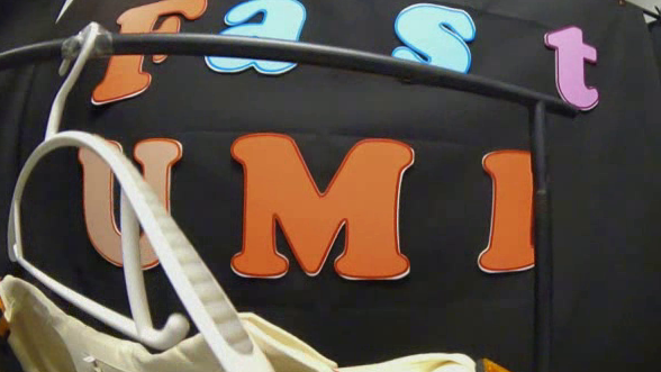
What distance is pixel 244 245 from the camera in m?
0.763

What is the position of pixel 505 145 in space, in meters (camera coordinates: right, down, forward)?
(0.418, -0.117, 0.793)

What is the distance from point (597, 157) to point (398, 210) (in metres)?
0.580

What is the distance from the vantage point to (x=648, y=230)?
744 mm

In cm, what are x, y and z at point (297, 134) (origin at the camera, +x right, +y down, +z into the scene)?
(-7.7, -12.5, 78.4)

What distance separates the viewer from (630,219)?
0.750 m

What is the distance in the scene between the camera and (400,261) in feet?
2.505

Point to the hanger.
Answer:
(134, 248)

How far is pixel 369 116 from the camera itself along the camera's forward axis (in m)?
0.795

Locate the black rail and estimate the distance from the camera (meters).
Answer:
(328, 55), 0.268 meters

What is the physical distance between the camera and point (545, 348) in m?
0.293

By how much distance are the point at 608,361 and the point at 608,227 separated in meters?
0.487

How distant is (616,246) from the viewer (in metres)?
0.744

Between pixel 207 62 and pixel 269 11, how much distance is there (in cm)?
20.3

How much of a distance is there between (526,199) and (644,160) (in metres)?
0.471

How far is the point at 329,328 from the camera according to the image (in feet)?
2.424
